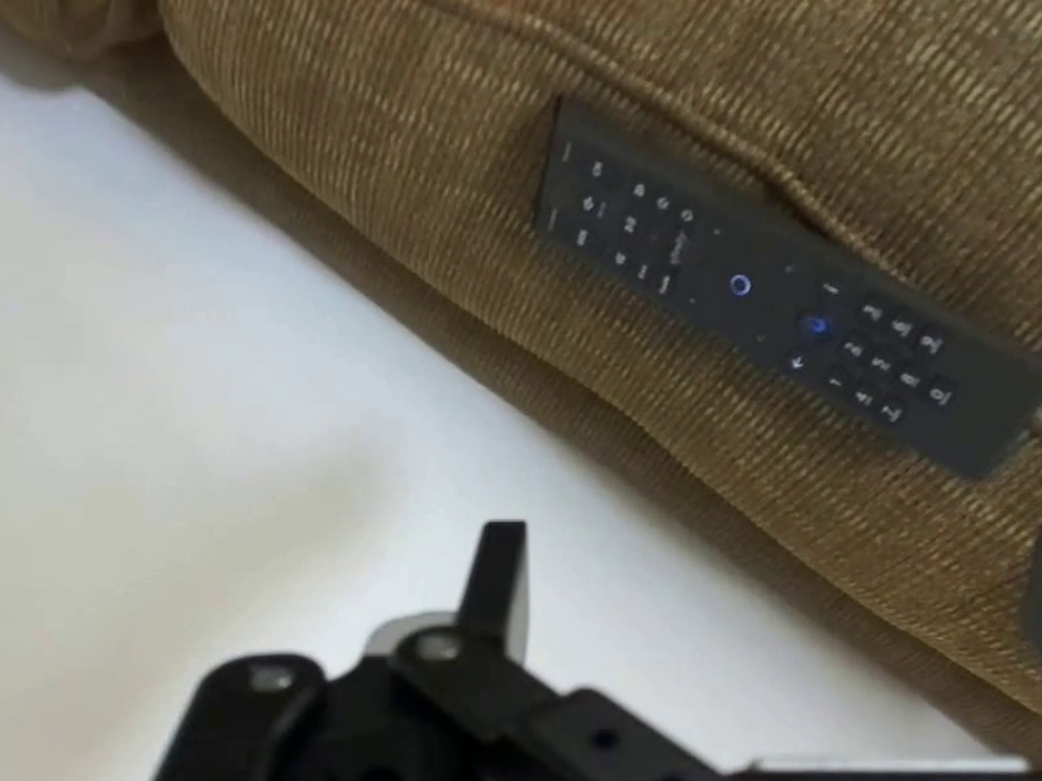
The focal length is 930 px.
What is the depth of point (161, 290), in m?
0.469
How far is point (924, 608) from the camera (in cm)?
36.8
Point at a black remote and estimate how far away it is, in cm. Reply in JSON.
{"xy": [794, 291], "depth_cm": 29.8}
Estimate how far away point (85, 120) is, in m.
0.472
